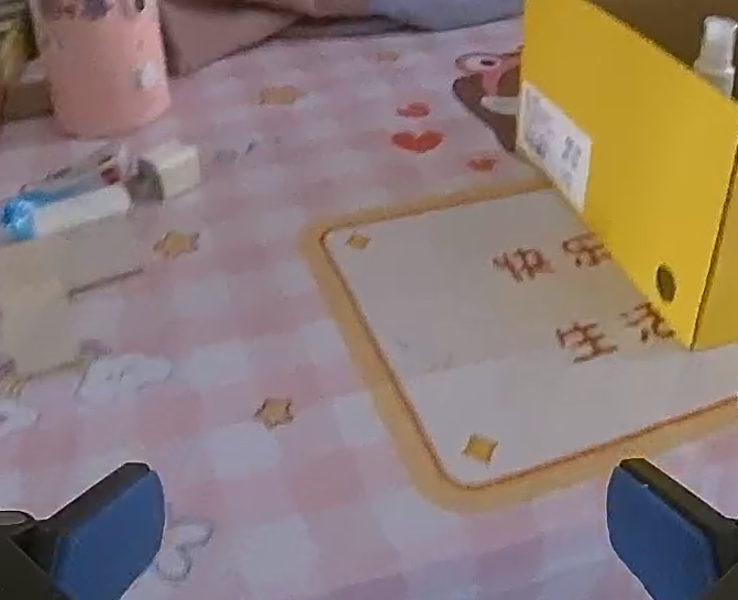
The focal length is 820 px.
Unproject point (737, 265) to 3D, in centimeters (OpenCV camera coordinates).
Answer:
(16.0, -1.4, 33.3)

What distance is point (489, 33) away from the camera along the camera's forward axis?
0.708 meters

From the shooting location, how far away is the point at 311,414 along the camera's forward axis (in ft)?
1.112

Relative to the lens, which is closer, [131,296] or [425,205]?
[131,296]

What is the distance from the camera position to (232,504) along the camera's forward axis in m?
0.301

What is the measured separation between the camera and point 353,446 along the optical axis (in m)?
0.325

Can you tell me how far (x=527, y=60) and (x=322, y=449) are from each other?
0.284 meters

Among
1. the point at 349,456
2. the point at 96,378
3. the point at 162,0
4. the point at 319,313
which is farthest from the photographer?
the point at 162,0

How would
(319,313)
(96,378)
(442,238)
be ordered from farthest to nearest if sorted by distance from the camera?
1. (442,238)
2. (319,313)
3. (96,378)

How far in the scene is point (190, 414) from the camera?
1.113 ft

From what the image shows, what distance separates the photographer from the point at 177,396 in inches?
13.69

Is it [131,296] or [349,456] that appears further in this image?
[131,296]

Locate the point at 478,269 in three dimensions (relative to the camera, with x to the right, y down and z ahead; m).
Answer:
(0.056, -0.016, 0.419)

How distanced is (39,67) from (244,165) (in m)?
0.298

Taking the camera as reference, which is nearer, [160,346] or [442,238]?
[160,346]

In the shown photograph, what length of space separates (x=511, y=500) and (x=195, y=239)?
0.237m

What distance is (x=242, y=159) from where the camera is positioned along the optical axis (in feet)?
1.717

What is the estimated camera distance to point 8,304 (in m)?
0.339

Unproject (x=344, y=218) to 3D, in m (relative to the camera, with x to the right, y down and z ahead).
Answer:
(-0.014, -0.045, 0.460)

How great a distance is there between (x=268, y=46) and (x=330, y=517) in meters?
0.498

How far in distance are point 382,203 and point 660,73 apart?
0.605 ft

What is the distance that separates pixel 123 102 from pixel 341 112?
0.509 ft

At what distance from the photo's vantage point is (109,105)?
0.545 meters
